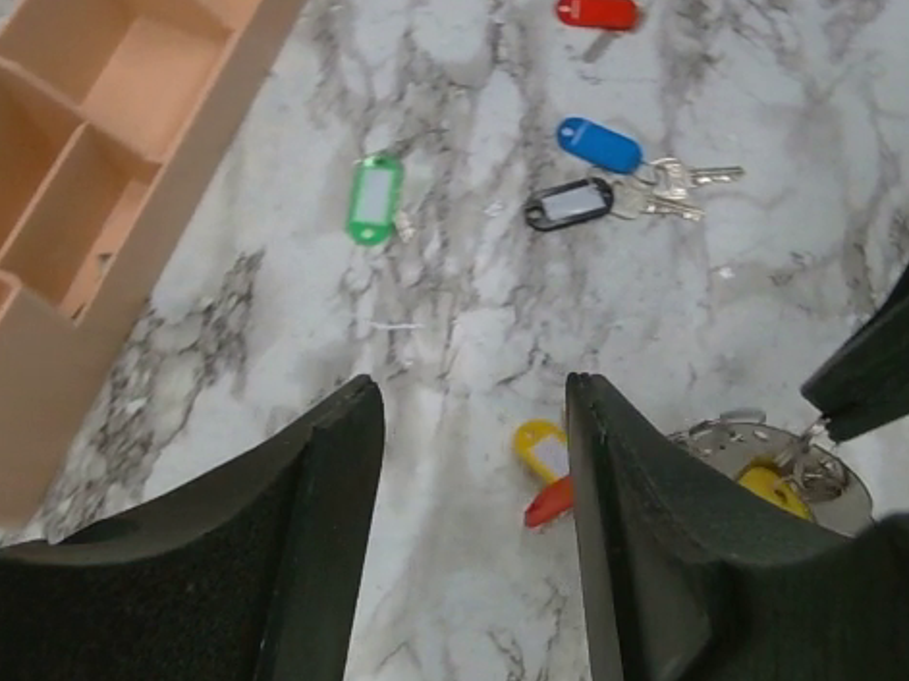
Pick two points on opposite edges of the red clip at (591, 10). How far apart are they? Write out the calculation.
True size ≈ 4.8 cm
Edges: (556, 8), (639, 14)
Apparent size = √((639 − 556)² + (14 − 8)²) = 83 px
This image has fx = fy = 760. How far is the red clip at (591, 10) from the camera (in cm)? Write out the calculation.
Depth = focal length × true size ÷ apparent size = 760 × 4.8 ÷ 83 = 44.0 cm
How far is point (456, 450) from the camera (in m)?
0.34
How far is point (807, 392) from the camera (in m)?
0.17
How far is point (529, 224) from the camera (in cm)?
38.6
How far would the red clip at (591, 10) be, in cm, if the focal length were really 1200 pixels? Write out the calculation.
Depth = focal length × true size ÷ apparent size = 1200 × 4.8 ÷ 83 = 69.4 cm
